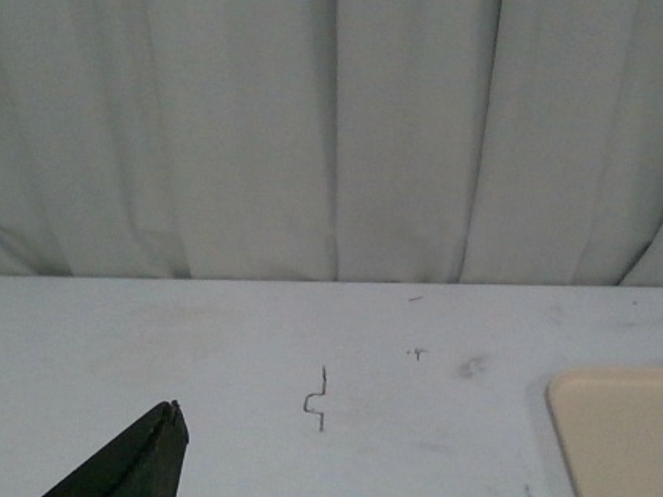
1. depth of the spot at (158, 302)
1: 36 cm 2: 59 cm
2
2. Tell me how far into the scene the spot at (421, 358) sits, measured from the camera.
1: 89 cm 2: 29 cm 3: 51 cm
3
3. Based on this photo, what's the distance between the spot at (488, 339) and the spot at (602, 149)?
1: 6 cm 2: 18 cm 3: 34 cm 4: 10 cm
2
4. The spot at (27, 178) to the spot at (360, 336), how far?
1: 32 cm 2: 57 cm 3: 179 cm 4: 101 cm
1
5. How far from the camera would you say the spot at (188, 352) is?
1: 53 cm 2: 25 cm 3: 112 cm
1
